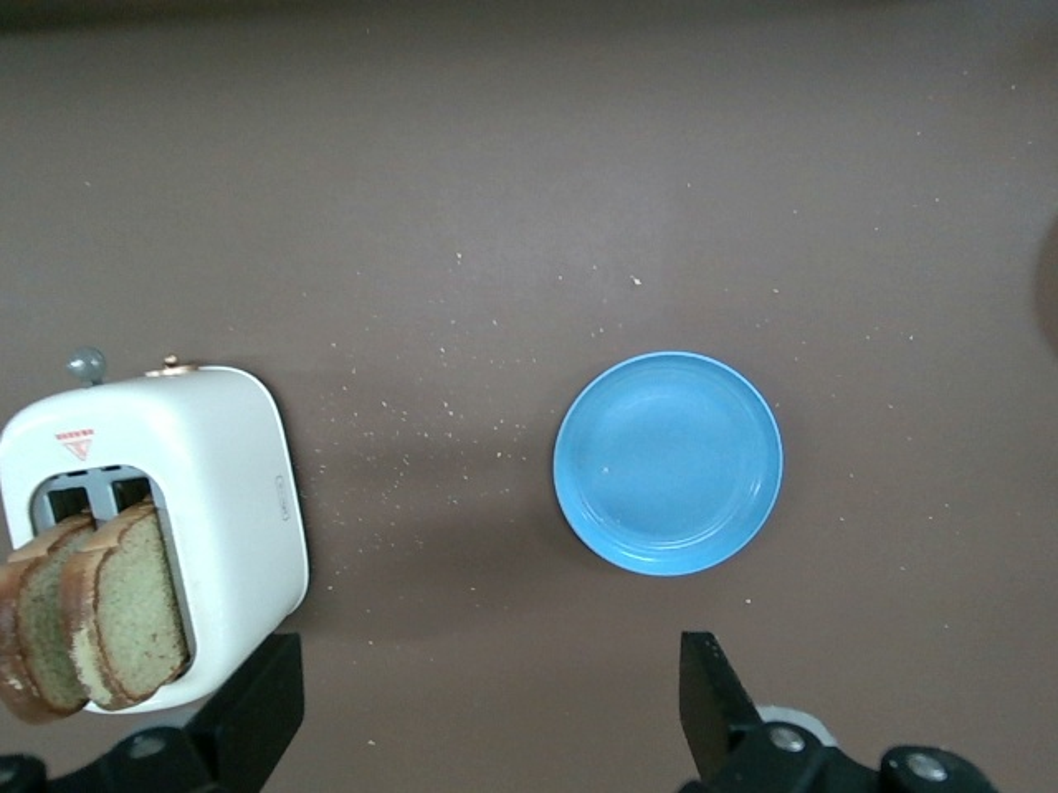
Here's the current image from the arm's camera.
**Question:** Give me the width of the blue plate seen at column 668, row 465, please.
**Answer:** It's about 19.9 cm across.

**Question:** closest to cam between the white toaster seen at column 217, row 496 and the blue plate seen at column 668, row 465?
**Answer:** I'd say the white toaster.

